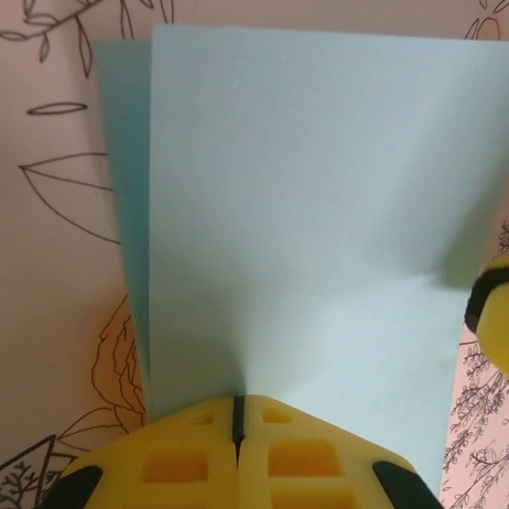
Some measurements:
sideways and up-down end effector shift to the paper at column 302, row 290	right by 1.3 centimetres and up by 2.7 centimetres
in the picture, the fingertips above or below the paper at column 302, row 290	below
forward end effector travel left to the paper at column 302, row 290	0.8 centimetres
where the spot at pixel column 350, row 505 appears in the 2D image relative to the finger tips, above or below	below
